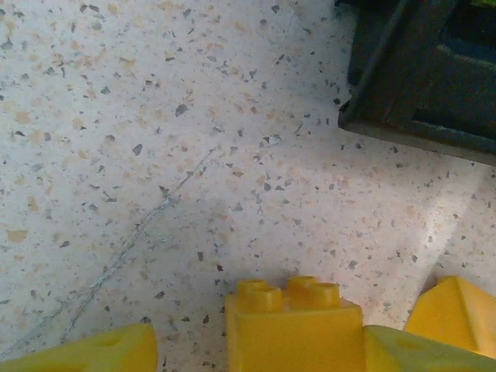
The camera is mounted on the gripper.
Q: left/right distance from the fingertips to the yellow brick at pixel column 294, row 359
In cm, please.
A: 0.9cm to the right.
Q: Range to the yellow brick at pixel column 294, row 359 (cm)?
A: ~8.4cm.
